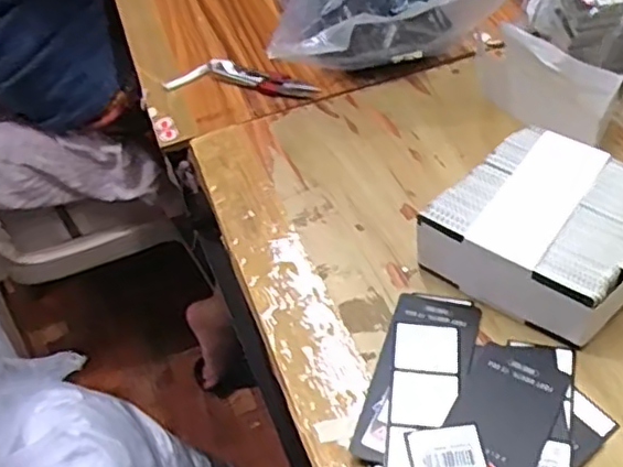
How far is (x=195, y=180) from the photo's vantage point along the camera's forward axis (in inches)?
21.73

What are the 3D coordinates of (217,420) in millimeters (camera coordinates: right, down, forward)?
(-181, 366, 1356)

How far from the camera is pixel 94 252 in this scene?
1176mm

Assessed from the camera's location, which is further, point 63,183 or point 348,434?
point 63,183

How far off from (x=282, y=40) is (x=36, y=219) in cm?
78.6

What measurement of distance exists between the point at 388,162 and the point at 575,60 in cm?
15.9

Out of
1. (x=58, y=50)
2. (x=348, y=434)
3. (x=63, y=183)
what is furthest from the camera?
(x=63, y=183)

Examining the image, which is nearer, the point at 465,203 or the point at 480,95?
the point at 465,203

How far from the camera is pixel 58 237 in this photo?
1.182 meters

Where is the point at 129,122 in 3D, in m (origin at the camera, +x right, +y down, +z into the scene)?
(-0.249, -0.153, 0.970)

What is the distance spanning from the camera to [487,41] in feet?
1.906

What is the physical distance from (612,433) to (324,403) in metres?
0.151

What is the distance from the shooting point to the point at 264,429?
1.352 meters

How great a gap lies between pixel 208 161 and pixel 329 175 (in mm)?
92

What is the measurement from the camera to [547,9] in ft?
1.732

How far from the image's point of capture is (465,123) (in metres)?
0.502

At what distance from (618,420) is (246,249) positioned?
24.7 centimetres

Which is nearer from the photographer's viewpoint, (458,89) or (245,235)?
(245,235)

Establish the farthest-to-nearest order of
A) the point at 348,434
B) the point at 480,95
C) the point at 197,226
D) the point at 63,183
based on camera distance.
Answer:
the point at 63,183 > the point at 197,226 > the point at 480,95 > the point at 348,434

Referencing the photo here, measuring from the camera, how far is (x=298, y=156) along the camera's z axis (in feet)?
1.629

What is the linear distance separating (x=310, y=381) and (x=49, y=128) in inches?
29.69

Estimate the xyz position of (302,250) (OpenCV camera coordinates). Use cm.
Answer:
(-0.5, 1.1, 44.2)

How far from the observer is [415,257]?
1.402ft
